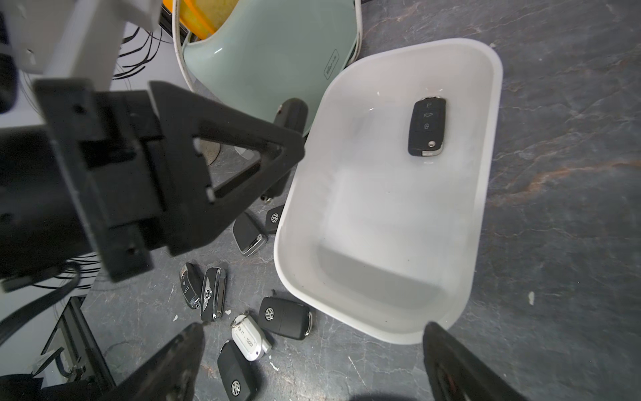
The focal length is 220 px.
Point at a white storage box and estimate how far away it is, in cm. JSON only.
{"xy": [377, 245], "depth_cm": 23.4}
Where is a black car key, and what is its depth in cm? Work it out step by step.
Pixel: (428, 114)
Edges: (424, 156), (429, 97)
Apparent size = sqrt((429 - 424)^2 + (156 - 97)^2) = 59 px
Real size ≈ 6.6 cm
Depth = focal length * real size / apparent size = 220 * 6.6 / 59 = 24.6 cm
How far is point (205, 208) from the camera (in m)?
0.099
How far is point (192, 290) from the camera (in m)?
0.332
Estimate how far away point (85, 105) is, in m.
0.071
